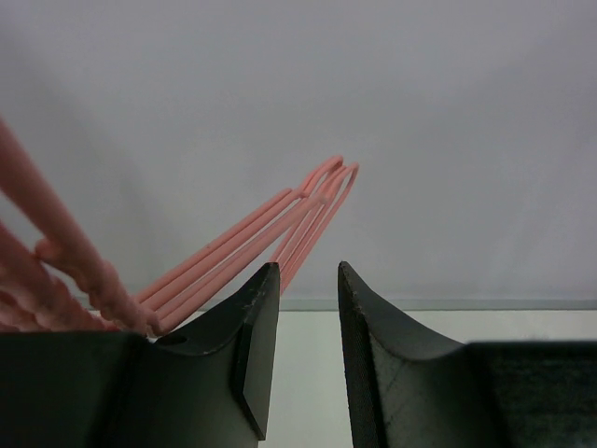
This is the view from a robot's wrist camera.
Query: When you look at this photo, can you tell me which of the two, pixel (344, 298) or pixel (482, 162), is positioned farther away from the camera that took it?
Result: Pixel (482, 162)
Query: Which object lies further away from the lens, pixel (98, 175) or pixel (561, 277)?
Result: Pixel (561, 277)
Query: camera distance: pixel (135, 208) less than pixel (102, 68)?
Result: Nope
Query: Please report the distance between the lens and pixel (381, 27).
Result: Roughly 38.2 cm
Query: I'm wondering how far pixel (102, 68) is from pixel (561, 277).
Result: Roughly 81.9 cm
